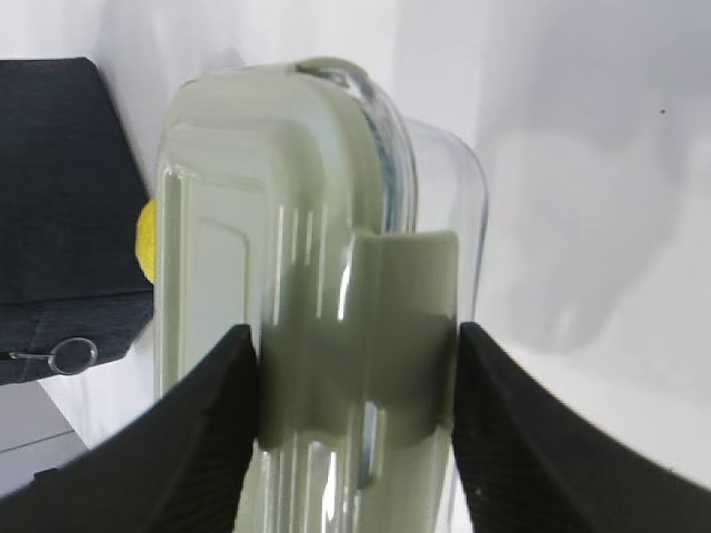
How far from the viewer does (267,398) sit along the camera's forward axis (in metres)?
0.105

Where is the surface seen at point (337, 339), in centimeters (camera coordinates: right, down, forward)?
(-0.4, 1.6, 9.3)

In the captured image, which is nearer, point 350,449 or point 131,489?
point 131,489

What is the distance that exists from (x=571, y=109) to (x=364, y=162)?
4.26 inches

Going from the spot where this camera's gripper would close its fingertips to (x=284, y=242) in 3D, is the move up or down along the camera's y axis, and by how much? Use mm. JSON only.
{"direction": "up", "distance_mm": 26}

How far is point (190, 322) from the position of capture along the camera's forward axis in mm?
138

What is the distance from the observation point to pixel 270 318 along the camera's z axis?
10.2cm

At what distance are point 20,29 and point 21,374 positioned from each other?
0.429 metres

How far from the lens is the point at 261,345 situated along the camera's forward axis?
0.107m

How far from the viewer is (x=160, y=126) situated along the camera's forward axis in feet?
1.261

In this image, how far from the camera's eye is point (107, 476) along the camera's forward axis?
0.218 ft

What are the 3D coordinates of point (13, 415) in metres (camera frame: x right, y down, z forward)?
(-0.932, 0.459, 1.487)

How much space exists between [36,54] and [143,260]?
15.44 inches

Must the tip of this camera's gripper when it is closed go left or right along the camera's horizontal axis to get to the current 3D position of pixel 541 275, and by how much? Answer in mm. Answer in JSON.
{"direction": "right", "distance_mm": 64}

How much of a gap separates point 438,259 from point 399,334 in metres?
0.015

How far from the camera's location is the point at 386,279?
9.2cm

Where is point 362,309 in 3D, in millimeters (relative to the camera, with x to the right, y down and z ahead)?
(1, 11, 92)

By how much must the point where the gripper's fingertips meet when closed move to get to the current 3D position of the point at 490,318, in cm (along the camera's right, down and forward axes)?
(5.1, 0.2, 8.4)

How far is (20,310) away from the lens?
1.110ft

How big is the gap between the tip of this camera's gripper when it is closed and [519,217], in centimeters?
9.7

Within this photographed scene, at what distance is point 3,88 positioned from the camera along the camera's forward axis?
14.85 inches

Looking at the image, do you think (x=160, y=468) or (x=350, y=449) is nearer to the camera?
(x=160, y=468)

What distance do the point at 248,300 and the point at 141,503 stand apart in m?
0.057

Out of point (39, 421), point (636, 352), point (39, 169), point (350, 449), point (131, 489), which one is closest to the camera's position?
point (131, 489)

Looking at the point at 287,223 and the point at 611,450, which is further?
the point at 287,223

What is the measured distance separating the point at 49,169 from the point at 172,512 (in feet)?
1.181

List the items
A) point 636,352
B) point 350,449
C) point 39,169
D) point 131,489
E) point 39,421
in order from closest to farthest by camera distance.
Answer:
point 131,489
point 350,449
point 636,352
point 39,169
point 39,421
